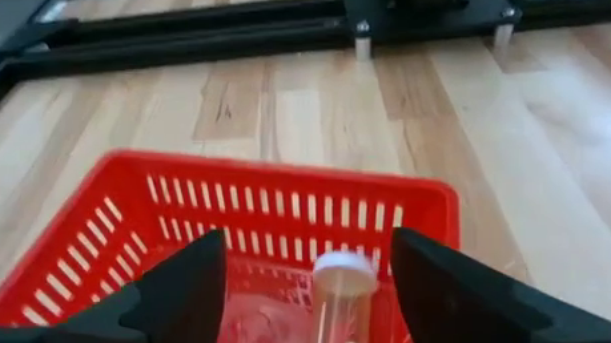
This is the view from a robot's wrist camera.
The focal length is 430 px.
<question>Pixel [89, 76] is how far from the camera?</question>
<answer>It's about 14.3 in away.</answer>
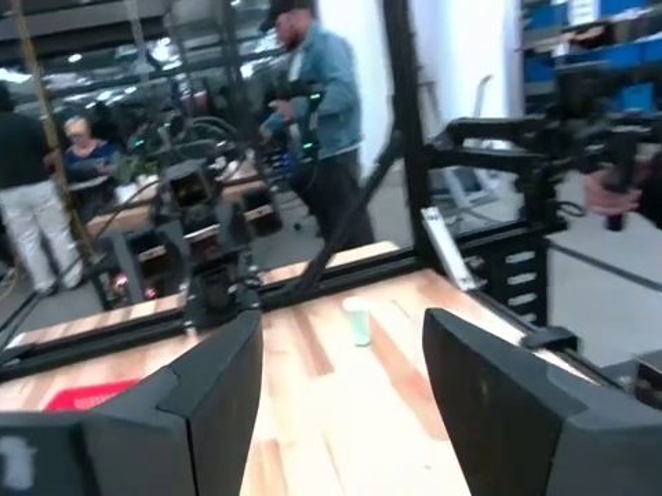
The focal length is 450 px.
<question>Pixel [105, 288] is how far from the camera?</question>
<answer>It's about 94.3 in away.</answer>
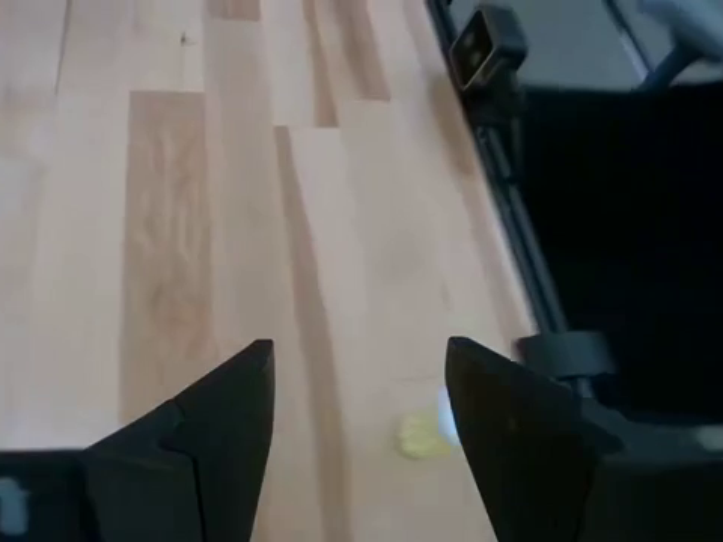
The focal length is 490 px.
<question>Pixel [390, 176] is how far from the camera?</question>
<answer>It's about 13.4 in away.</answer>
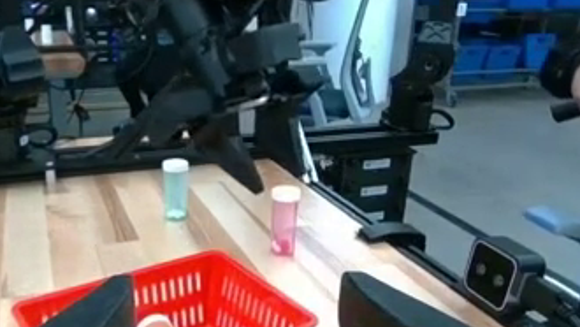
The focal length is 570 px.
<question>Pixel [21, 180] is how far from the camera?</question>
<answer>It's about 26.9 in away.</answer>
